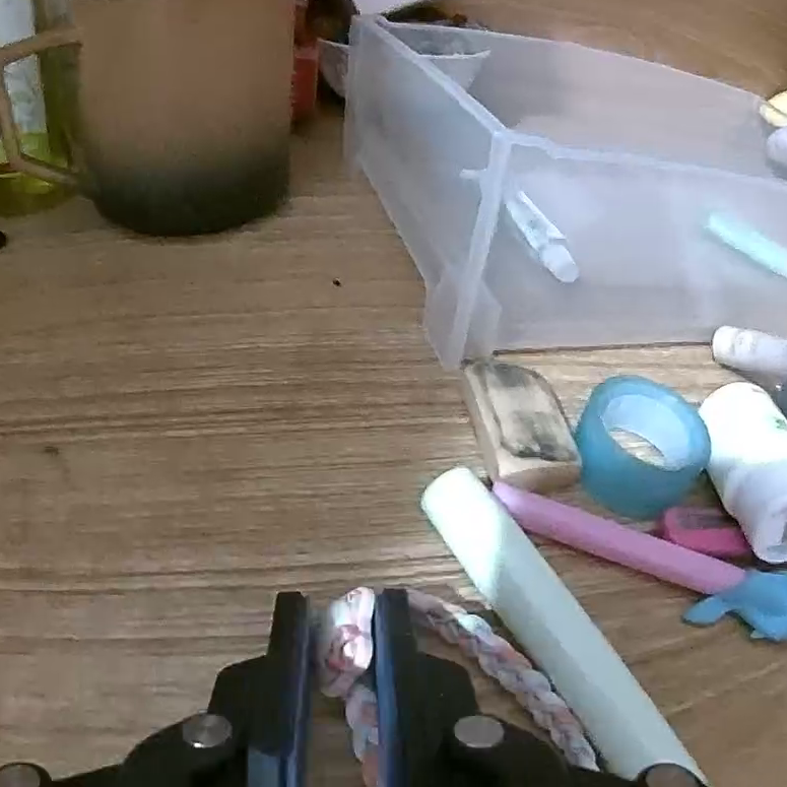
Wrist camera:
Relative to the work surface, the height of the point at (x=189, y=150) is 40 millimetres.
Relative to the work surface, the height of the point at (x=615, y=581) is 0 millimetres.
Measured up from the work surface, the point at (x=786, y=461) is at 32 millimetres.
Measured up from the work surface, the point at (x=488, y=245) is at 45 millimetres.
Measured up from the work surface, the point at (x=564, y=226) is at 51 millimetres.
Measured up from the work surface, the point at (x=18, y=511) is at 0 millimetres.
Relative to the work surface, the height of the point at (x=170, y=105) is 59 millimetres.
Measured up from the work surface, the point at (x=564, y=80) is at 57 millimetres.
